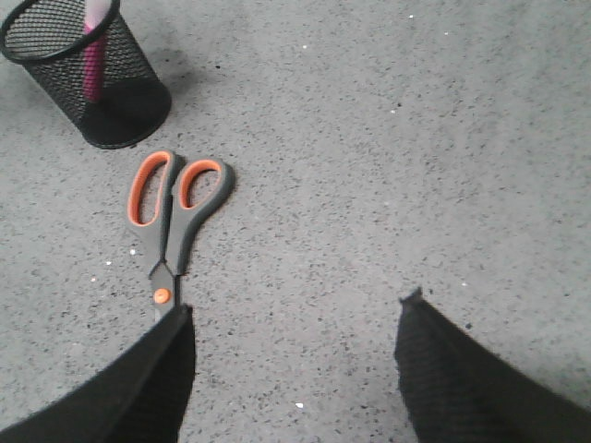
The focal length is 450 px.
| TCP lateral offset to the scissors @ (x=167, y=235) | Left: 8.9cm. |
| forward distance from the jaw tips along the approach axis to the scissors @ (x=167, y=235) | 19.2cm. |
